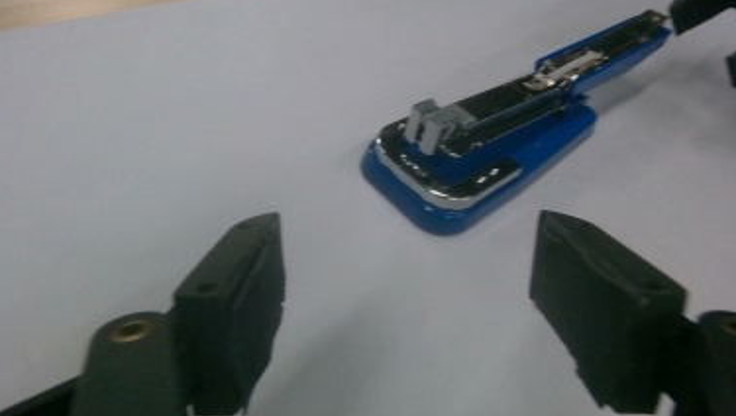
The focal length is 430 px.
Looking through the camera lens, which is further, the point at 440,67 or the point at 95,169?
the point at 440,67

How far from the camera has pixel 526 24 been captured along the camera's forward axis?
0.327 metres

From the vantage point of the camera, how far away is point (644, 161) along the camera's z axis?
22.5cm

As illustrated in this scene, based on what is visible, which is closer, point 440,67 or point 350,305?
point 350,305

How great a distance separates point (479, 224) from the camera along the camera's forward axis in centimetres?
18.0

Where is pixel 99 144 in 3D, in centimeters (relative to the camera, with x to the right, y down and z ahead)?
(-11.7, -2.8, 18.5)

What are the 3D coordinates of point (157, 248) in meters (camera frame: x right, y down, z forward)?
(-0.076, 0.015, 0.154)

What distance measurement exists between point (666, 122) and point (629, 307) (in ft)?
0.795

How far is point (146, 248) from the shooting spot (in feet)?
0.502

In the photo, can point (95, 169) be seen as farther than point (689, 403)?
Yes

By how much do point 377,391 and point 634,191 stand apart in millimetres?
163

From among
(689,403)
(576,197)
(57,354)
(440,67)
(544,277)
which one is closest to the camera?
(689,403)

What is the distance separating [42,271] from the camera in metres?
0.142

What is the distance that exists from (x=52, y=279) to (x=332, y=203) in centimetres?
10.2

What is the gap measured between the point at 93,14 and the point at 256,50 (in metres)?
0.110

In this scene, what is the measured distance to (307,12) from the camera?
0.956ft

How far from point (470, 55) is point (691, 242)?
166 millimetres

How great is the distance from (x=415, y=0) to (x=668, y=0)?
270 millimetres

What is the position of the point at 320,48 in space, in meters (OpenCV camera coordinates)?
(-0.029, -0.098, 0.262)

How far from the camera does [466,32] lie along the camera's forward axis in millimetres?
303

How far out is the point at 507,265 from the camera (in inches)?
6.58

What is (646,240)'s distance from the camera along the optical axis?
186mm

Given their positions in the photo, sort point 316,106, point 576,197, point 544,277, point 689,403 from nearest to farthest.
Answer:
1. point 689,403
2. point 544,277
3. point 576,197
4. point 316,106
